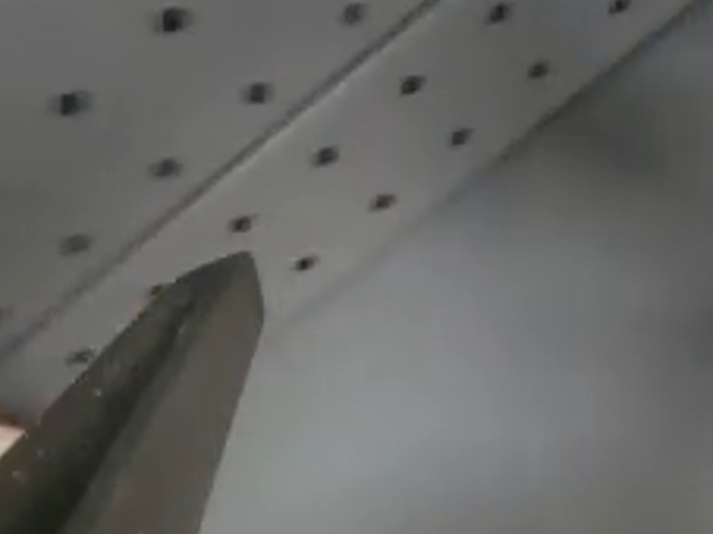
What's the camera's distance to pixel (237, 105)? -> 8.3in
what is distance of pixel (281, 299) to the camera -> 9.9in
Depth check: which is nearer the camera, pixel (378, 171) or pixel (20, 139)? -> pixel (20, 139)
